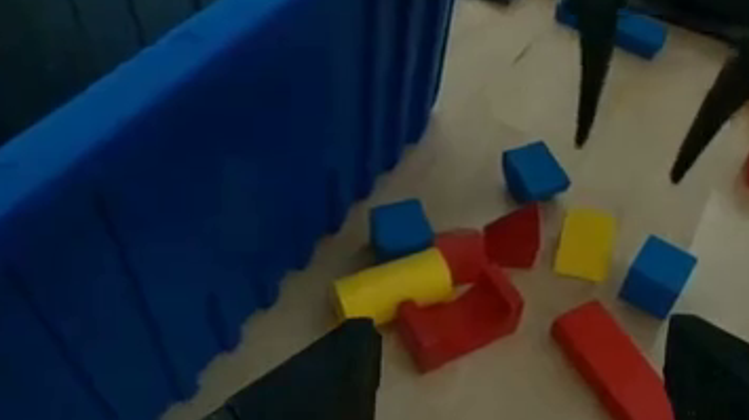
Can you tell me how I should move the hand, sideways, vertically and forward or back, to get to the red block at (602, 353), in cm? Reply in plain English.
6.2 cm right, 12.8 cm down and 22.0 cm forward to get there.

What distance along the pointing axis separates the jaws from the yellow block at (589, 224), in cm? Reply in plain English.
I'd say 29.7 cm.

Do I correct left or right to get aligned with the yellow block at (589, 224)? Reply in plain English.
For the yellow block at (589, 224), it's right.

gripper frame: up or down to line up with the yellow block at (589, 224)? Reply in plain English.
To aim directly at the yellow block at (589, 224), the end effector must shift, in its own frame, down.

